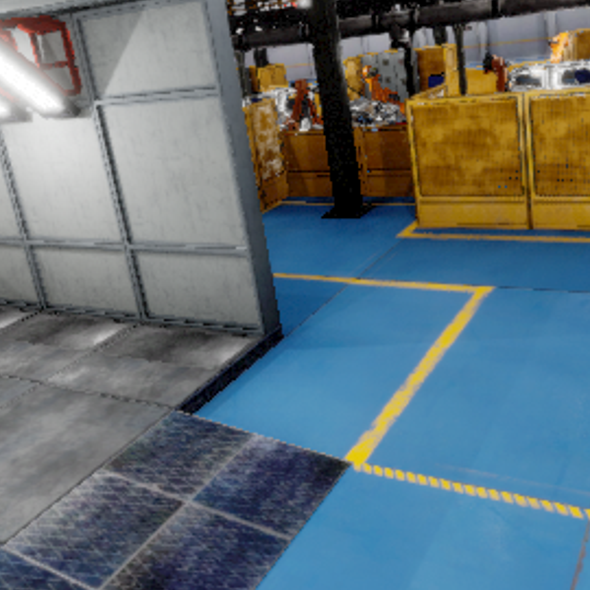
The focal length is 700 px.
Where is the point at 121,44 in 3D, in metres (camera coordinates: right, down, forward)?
(-1.99, -2.94, 8.02)

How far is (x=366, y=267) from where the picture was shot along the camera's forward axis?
10770 millimetres

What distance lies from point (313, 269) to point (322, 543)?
6.05 meters

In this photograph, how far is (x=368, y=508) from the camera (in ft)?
18.7

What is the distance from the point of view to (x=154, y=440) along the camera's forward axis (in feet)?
22.4

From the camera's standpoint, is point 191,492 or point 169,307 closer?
point 191,492

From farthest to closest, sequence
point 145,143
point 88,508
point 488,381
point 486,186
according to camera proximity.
1. point 486,186
2. point 145,143
3. point 488,381
4. point 88,508

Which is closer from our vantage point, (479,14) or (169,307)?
(169,307)

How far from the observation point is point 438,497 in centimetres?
567

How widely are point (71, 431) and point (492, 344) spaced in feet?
14.8

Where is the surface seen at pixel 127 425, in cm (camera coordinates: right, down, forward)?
(-160, 123, 715)

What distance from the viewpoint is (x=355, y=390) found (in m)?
7.42

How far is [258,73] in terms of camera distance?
91.5 ft

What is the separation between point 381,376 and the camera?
7577 mm

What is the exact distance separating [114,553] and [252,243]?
147 inches

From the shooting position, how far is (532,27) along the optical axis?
38.1 metres

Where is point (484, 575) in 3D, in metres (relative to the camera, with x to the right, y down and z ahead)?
(1.30, 1.87, 4.87)

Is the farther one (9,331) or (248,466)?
(9,331)

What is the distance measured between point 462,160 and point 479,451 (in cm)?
650

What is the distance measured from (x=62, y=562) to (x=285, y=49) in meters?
46.0

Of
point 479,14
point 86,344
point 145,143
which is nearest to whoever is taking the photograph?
point 145,143

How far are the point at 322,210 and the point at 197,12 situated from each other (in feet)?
23.9

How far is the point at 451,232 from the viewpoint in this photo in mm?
11682
